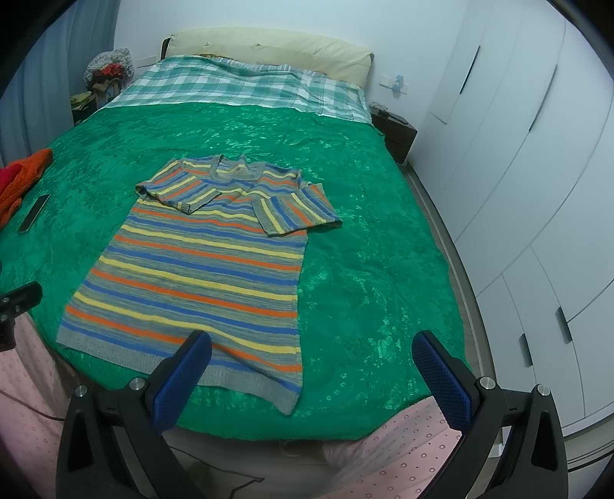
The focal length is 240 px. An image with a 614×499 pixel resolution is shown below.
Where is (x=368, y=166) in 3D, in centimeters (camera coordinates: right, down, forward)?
(19.1, -30.6, 70.7)

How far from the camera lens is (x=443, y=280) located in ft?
1.491

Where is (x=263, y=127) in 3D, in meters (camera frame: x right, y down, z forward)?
(-0.175, -0.513, 0.793)

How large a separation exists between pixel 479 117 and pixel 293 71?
1.302m

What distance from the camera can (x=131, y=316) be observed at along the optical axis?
10.76 inches

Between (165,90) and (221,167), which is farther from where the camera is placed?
(165,90)

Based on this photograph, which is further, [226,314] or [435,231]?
[435,231]

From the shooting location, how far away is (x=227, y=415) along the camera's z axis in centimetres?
24.0

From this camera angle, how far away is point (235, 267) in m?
0.371

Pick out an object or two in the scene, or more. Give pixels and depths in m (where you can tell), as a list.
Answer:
- green bedspread (365, 250): 0.455 m
- phone (33, 213)

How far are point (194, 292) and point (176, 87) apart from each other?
160.1 centimetres

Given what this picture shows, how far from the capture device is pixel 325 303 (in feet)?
1.208

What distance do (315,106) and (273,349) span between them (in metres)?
1.319

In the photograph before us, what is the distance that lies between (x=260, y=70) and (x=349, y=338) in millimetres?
1741

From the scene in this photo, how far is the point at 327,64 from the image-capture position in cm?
129.8

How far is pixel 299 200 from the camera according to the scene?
0.508 metres

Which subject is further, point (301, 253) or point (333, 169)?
point (333, 169)

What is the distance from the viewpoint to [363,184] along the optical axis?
2.026 ft
